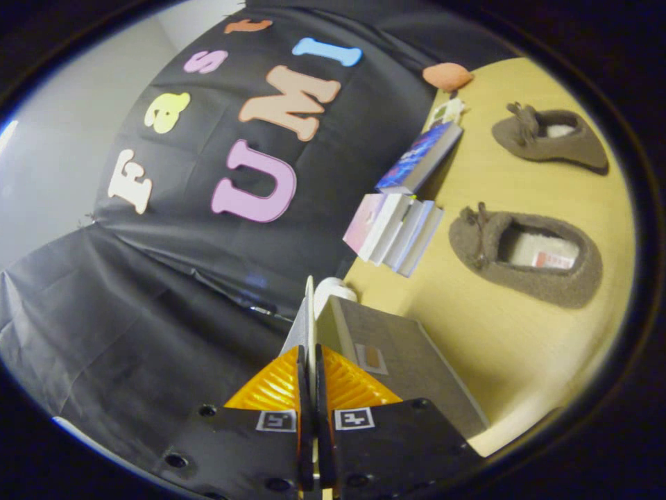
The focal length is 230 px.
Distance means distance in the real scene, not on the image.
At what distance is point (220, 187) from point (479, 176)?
2.813ft

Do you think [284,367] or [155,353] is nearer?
[284,367]

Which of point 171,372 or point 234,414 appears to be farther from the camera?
point 171,372

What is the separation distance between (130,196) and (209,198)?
18.35 inches

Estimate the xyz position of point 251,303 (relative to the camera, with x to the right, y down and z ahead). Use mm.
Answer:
(-340, 260, 889)

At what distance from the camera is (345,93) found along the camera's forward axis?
68.7 centimetres

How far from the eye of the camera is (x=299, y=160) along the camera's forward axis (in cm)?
78.5

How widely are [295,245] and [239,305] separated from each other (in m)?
0.365

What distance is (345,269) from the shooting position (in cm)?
95.7

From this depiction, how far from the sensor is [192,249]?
848mm

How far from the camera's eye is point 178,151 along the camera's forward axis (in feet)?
2.320

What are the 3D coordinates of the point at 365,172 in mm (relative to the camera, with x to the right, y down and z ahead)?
(131, -337, 817)

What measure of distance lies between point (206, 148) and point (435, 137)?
81.3 centimetres

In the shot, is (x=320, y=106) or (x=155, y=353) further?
(x=320, y=106)

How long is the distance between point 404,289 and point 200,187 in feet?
2.796

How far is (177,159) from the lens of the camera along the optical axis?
28.35 inches

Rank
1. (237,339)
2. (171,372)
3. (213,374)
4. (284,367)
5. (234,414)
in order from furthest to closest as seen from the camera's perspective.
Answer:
(237,339) > (213,374) > (171,372) > (284,367) > (234,414)

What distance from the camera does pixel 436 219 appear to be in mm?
408

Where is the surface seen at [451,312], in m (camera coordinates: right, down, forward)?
(0.174, 0.100, 0.287)

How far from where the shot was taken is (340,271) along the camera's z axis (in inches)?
37.75

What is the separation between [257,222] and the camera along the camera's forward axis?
86.6 centimetres

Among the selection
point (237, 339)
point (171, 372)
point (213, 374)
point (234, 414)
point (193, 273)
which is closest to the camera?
point (234, 414)

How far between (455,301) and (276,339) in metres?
0.688
